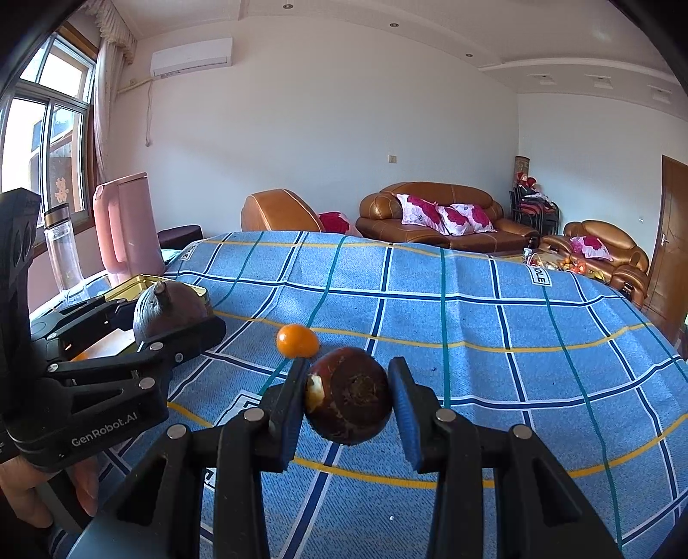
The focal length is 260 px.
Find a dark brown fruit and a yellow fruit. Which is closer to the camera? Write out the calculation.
Dark brown fruit: at (347, 398), depth ~ 9.3 cm
Yellow fruit: at (297, 340), depth ~ 24.1 cm
Comparison: 9.3 < 24.1
Answer: dark brown fruit
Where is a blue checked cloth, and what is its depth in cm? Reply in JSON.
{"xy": [510, 344], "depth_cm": 25.1}
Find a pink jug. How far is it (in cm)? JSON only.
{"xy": [142, 251], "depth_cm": 39.1}
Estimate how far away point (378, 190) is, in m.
2.697
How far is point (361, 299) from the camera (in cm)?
34.1
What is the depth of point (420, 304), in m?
0.322
